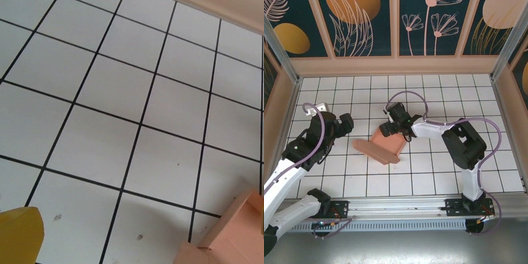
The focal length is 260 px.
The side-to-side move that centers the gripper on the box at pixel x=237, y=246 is 8.7 centimetres to the right.
